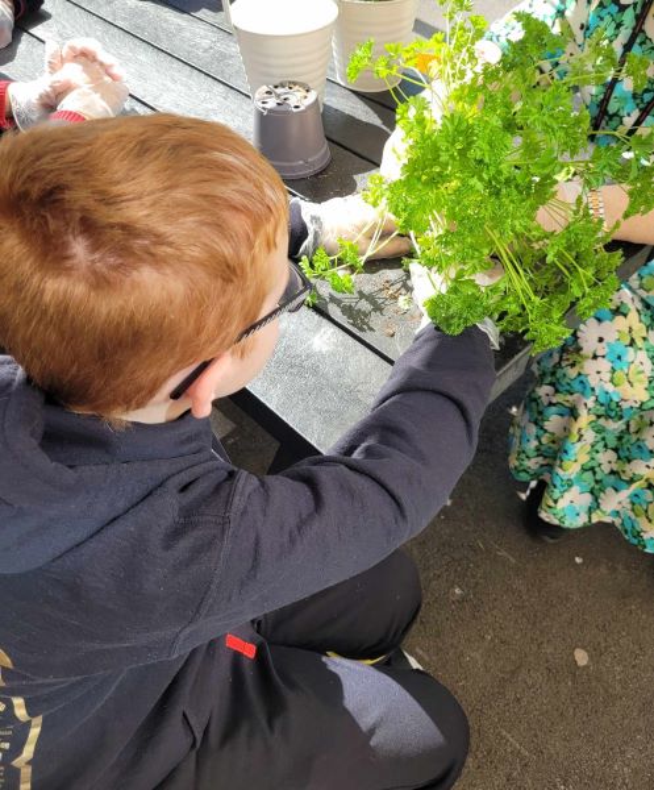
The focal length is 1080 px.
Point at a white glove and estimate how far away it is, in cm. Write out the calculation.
Location: (65, 80)
Edge pixels: (12, 108), (112, 58)
Span in the image = √((112 - 12)² + (108 - 58)²) = 112 px
Physical span ≈ 13.4 cm
Distance from the camera = focal length · physical span / span in the image = 1080 · 13.4 / 112 = 129.2 cm
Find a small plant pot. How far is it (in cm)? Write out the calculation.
Location: (290, 129)
Edge pixels: (275, 83), (305, 177)
Span in the image = √((305 - 275)² + (177 - 83)²) = 99 px
Physical span ≈ 10.6 cm
Distance from the camera = focal length · physical span / span in the image = 1080 · 10.6 / 99 = 115.6 cm
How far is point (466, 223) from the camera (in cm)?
90.8
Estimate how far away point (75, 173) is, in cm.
77.1
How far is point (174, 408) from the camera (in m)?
0.866
